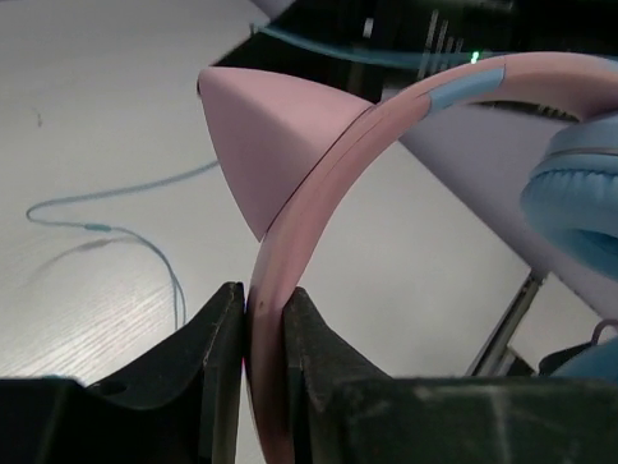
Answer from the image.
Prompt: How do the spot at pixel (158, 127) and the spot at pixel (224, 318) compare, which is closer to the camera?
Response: the spot at pixel (224, 318)

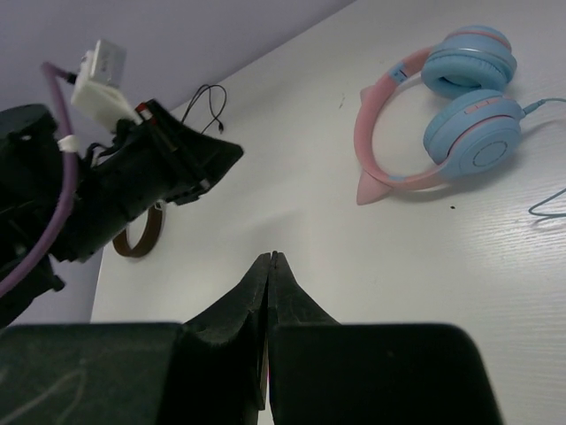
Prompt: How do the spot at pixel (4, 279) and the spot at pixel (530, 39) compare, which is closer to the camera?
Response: the spot at pixel (4, 279)

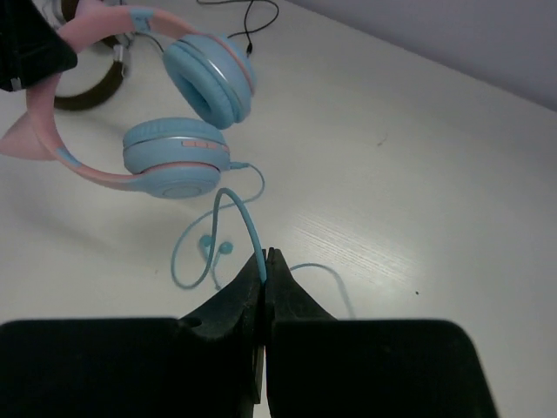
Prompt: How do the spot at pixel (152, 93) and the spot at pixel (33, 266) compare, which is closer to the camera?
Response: the spot at pixel (33, 266)

